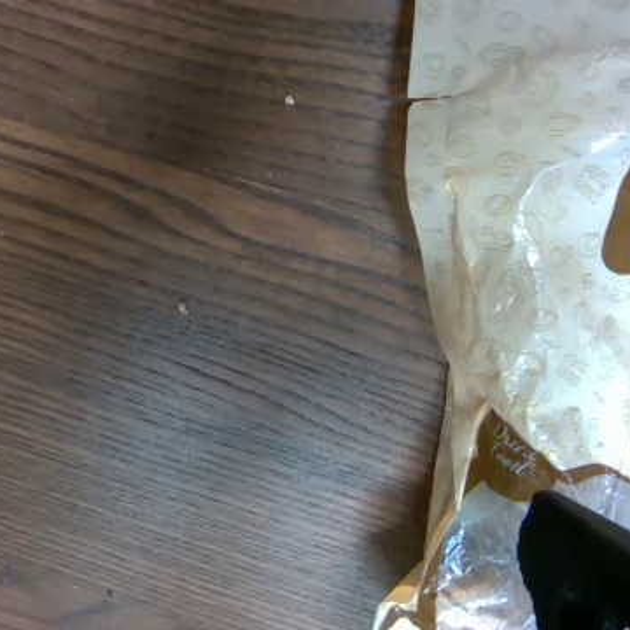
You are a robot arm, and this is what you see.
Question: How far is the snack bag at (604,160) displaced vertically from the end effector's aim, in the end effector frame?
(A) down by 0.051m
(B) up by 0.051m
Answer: (B)

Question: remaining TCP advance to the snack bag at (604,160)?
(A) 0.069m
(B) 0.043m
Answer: (B)

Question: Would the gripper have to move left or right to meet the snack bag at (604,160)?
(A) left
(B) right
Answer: (B)

